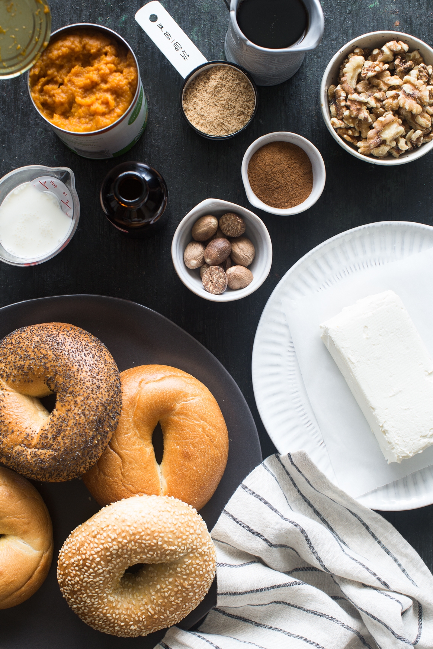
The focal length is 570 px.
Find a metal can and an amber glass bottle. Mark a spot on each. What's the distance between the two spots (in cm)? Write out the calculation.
Metal can: pixel (115, 130), depth ~ 39.3 cm
Amber glass bottle: pixel (134, 199), depth ~ 40.9 cm
Gap in the image plane ~ 4.4 cm
Depth gap = 40.9 - 39.3 = 1.6 cm
Straight-line distance = sqrt(gap in the image plane**2 + depth gap**2) = sqrt(4.4**2 + 1.6**2) = 4.7 cm
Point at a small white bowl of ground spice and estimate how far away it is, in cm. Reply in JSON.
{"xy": [283, 173], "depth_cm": 43.6}
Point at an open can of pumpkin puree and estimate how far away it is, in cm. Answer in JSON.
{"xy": [96, 102], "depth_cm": 39.1}
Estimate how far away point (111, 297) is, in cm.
44.7
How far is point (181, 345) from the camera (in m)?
0.453
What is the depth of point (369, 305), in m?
0.439
